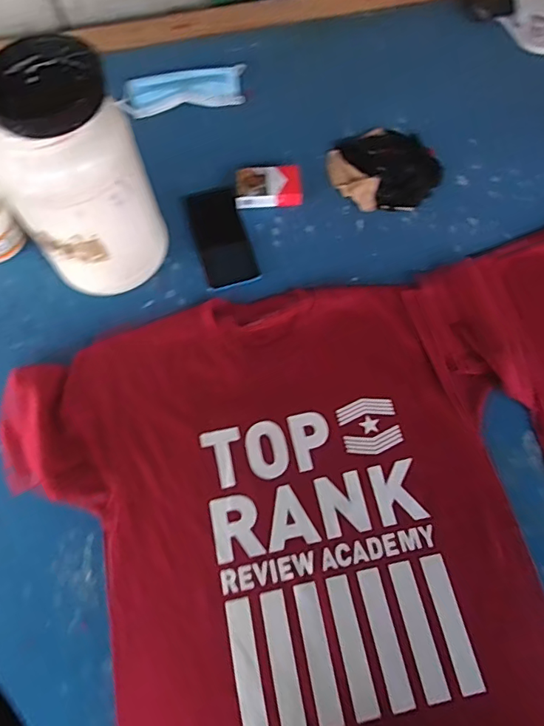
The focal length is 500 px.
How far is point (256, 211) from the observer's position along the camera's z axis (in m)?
0.733

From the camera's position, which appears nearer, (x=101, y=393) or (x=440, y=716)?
(x=440, y=716)

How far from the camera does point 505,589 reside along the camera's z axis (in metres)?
0.526

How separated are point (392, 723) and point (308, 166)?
719 millimetres

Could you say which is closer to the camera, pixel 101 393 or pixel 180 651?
pixel 180 651

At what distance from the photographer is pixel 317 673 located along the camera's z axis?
49.7 cm

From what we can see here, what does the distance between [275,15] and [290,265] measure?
537mm

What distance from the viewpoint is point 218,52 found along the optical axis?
87.5 centimetres

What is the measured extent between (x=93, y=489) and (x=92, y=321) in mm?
227

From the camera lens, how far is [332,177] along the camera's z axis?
0.757 m

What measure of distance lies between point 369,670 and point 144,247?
0.536 metres

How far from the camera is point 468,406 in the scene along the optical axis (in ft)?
1.962

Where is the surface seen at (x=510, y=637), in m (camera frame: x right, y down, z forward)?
(0.244, 0.281, 0.508)

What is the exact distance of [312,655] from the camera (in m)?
0.504

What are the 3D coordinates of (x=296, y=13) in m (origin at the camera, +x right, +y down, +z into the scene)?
(0.044, -0.634, 0.900)

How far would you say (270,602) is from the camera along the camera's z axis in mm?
522

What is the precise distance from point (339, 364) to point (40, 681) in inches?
18.34

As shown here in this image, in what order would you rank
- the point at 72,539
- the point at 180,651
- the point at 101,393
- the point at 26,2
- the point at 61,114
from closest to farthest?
the point at 61,114 → the point at 180,651 → the point at 72,539 → the point at 101,393 → the point at 26,2

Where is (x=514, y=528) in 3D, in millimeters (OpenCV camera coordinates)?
(271, 184, 553)

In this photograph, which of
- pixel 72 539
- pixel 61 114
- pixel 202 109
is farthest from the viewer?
pixel 202 109

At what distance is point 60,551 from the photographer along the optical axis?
0.548m

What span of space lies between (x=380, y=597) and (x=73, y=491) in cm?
35.4

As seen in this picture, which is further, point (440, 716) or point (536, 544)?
point (536, 544)
